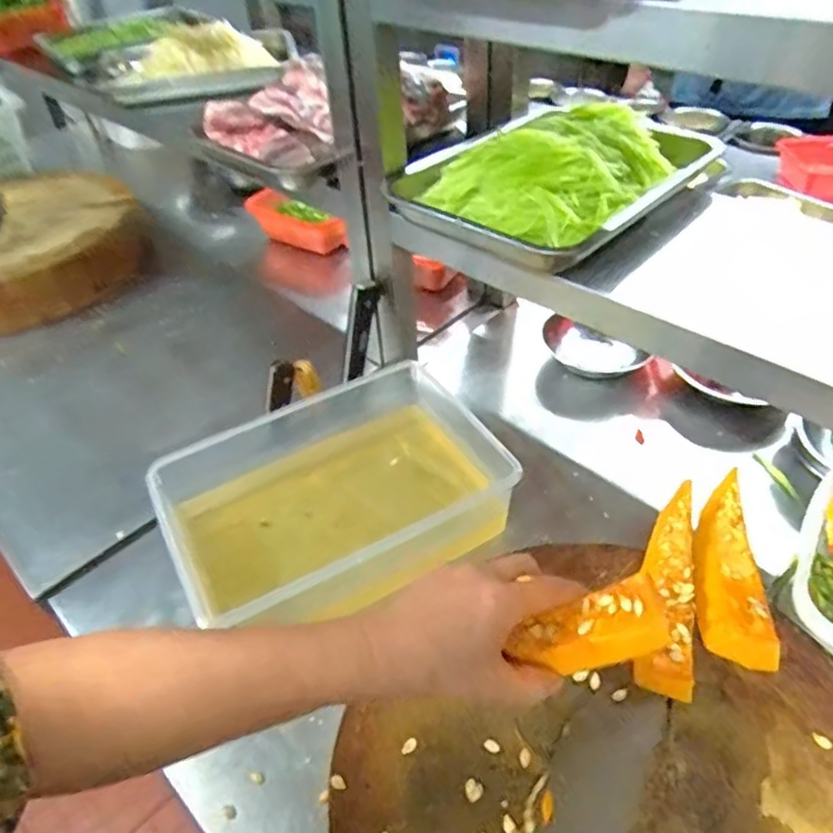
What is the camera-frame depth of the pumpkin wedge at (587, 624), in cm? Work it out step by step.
Edges: (510, 660), (662, 598)
True span parallel to the image plane: about 10.0 cm
Apparent span = sqrt((662 - 510)^2 + (660 - 598)^2) = 164 px
Focal length: about 640 px
Depth = focal length * true span / apparent span = 640 * 10.0 / 164 = 39.0 cm
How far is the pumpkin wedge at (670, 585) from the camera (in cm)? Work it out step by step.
Edges: (685, 481), (684, 703)
True span parallel to the image plane: about 17.9 cm
Apparent span = sqrt((685 - 684)^2 + (703 - 481)^2) = 222 px
Depth = focal length * true span / apparent span = 640 * 17.9 / 222 = 51.6 cm
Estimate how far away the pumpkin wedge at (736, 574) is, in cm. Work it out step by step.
Edges: (727, 473), (776, 671)
True span parallel to the image plane: about 17.0 cm
Apparent span = sqrt((776 - 727)^2 + (671 - 473)^2) = 204 px
Depth = focal length * true span / apparent span = 640 * 17.0 / 204 = 53.3 cm
